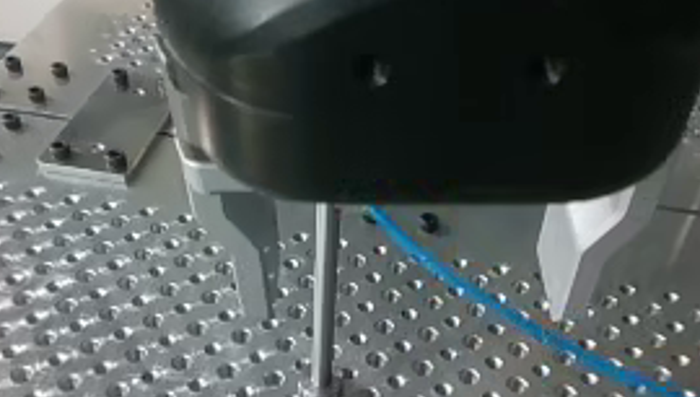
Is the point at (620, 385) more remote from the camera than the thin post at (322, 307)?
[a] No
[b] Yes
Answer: [b]
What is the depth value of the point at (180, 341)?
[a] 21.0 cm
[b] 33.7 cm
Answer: [b]
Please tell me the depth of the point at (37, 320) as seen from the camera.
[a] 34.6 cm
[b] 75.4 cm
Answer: [a]
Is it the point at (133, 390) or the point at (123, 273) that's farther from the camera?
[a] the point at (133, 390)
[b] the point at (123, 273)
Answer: [b]
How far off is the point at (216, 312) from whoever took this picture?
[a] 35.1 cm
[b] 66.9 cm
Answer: [a]
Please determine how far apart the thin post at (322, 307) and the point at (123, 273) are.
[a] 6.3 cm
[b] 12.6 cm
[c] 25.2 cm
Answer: [b]
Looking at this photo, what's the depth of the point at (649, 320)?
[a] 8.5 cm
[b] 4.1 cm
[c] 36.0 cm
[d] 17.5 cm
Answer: [c]
